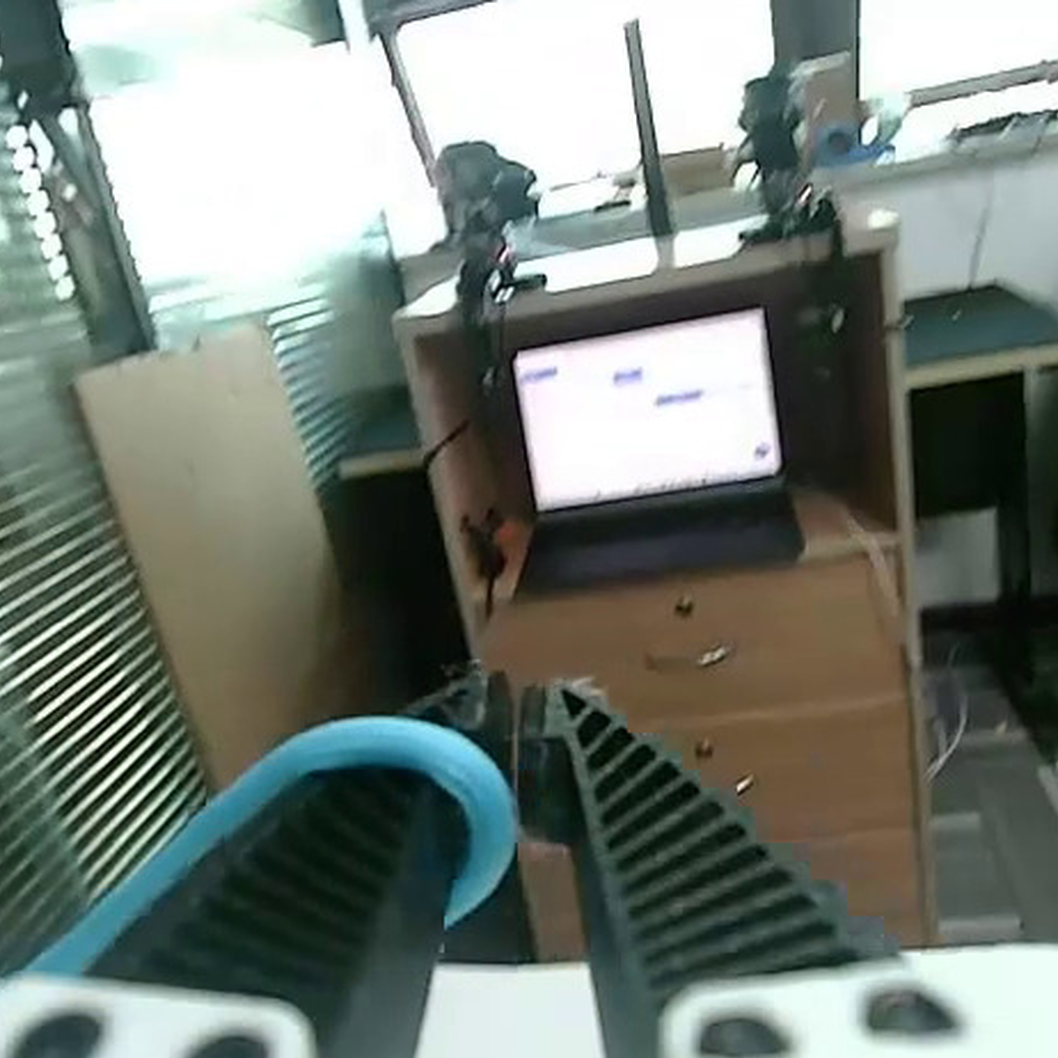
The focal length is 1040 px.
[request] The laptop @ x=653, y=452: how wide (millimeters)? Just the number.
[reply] 313
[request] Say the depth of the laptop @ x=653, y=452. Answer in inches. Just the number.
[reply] 51.6
